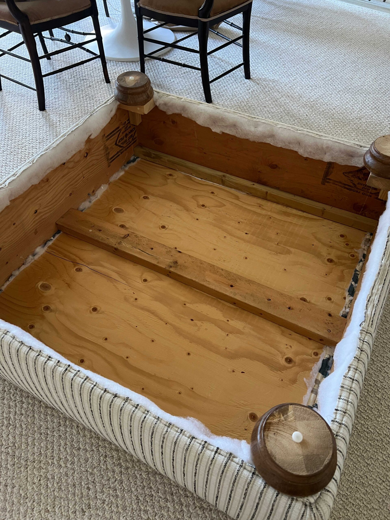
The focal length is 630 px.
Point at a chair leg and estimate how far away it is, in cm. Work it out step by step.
Location: (34, 63)
Edge pixels: (25, 24), (44, 109)
Apparent size = √((44 - 25)² + (109 - 24)²) = 87 px
Actual size ≈ 32.8 cm
Distance from the camera = focal length × actual size / apparent size = 630 × 32.8 / 87 = 237.5 cm
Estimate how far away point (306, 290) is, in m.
2.08
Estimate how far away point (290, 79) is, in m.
2.72
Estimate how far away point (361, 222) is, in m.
2.24
